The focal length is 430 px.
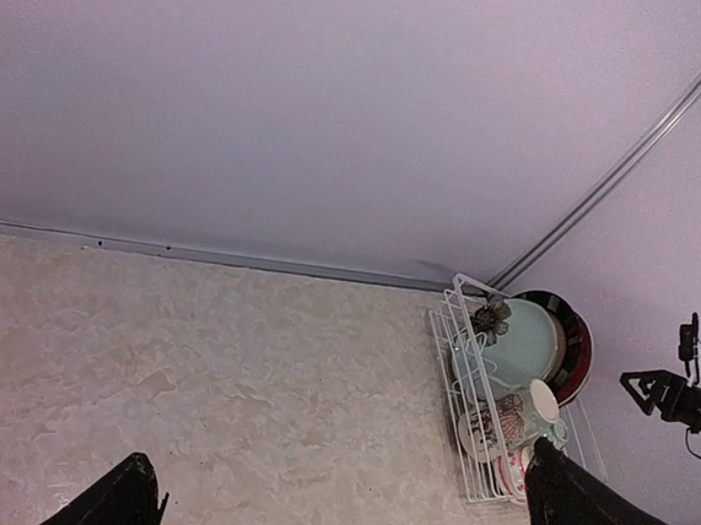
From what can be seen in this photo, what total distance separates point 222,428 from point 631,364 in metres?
0.806

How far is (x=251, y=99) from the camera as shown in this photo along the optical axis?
466mm

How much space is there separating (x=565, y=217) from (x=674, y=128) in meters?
0.342

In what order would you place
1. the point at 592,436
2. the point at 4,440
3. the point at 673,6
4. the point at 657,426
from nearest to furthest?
the point at 4,440, the point at 673,6, the point at 657,426, the point at 592,436

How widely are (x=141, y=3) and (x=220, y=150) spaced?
21.2cm

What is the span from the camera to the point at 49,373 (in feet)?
1.228

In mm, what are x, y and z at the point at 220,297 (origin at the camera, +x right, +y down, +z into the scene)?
(-180, 49, 583)

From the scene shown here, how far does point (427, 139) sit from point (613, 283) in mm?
568

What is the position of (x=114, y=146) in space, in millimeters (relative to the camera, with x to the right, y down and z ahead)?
(-275, -137, 445)

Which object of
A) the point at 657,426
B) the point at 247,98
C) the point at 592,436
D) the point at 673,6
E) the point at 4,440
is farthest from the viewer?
the point at 592,436

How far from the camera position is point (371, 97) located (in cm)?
51.7

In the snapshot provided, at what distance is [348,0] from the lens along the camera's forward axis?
1.315ft

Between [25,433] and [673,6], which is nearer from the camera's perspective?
[25,433]

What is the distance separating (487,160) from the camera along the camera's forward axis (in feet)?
2.242

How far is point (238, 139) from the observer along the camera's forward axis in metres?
0.503

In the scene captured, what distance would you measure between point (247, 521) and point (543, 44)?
707mm

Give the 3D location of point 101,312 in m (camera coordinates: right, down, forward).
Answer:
(-0.297, 0.060, 0.457)

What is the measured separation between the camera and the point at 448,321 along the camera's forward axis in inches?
34.10

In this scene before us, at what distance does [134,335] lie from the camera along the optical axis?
0.467 meters

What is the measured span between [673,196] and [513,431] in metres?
0.614

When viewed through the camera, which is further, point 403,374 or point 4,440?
point 403,374

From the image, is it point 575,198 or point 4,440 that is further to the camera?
point 575,198

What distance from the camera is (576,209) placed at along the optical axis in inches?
35.80
